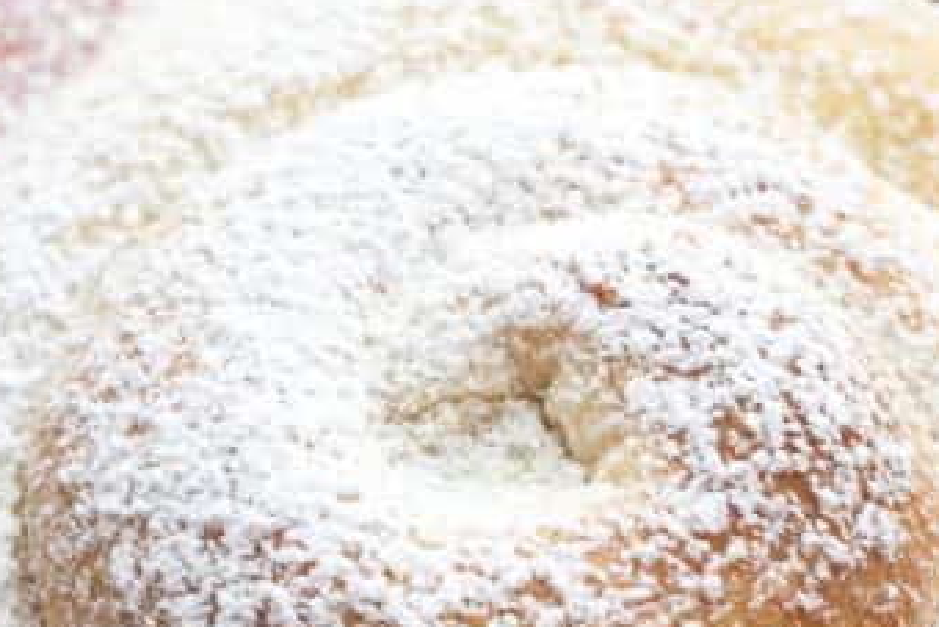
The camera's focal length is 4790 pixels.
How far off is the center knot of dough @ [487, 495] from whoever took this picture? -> 399 mm
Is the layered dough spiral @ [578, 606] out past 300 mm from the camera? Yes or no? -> Yes
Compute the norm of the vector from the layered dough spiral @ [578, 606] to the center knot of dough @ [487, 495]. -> 16 mm
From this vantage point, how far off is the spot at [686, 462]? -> 394 mm
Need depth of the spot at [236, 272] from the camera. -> 409 mm
